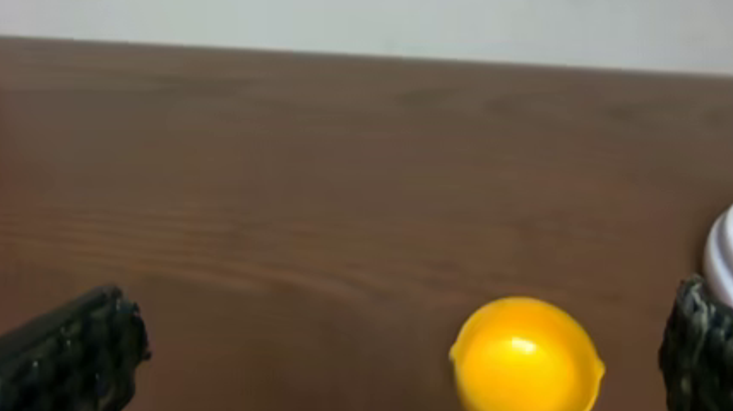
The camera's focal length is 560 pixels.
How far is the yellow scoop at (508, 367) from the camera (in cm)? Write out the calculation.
Physical span ≈ 6.6 cm
Edges: (454, 367), (603, 367)
Apparent span = 603 − 454 = 149 px
Distance from the camera = focal length × physical span / apparent span = 560 × 6.6 / 149 = 24.8 cm
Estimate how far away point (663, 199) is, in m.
0.407
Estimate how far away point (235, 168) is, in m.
0.424
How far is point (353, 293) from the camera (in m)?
0.320
